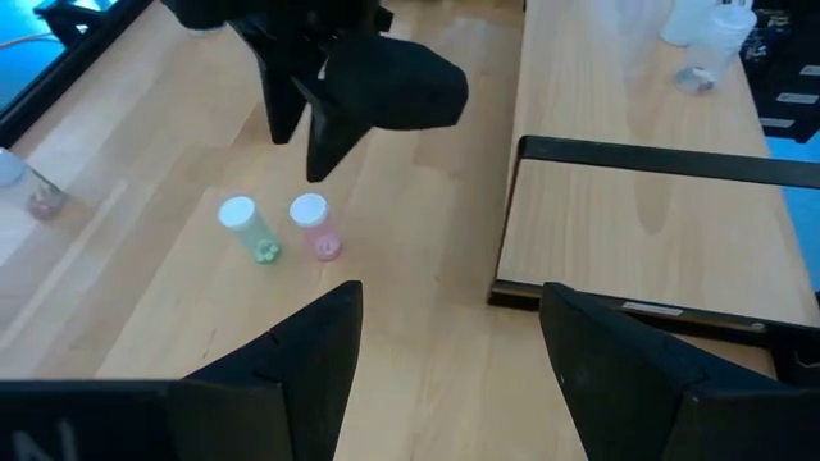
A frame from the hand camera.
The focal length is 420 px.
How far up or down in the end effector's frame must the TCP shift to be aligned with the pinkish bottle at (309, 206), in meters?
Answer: You'd move 0.028 meters down.
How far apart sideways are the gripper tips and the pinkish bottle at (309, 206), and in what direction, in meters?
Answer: Maybe 0.086 meters to the left.
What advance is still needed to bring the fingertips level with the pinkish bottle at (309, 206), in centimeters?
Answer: Close to 19.2 centimeters.
